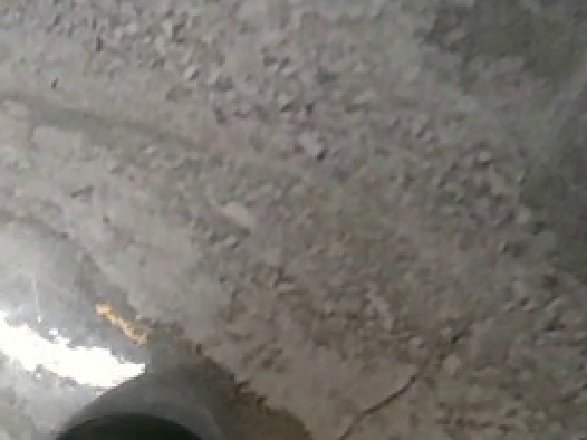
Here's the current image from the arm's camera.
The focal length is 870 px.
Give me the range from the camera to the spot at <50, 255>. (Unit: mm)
Its depth is about 84 millimeters.

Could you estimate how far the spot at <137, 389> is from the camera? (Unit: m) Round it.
0.09 meters from the camera.

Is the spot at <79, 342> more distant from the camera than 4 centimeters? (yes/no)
yes

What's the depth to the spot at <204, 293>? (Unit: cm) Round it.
About 8 centimeters from the camera.

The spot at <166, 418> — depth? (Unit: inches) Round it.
Roughly 3 inches.

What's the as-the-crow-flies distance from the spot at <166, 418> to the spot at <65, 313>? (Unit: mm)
15 millimeters

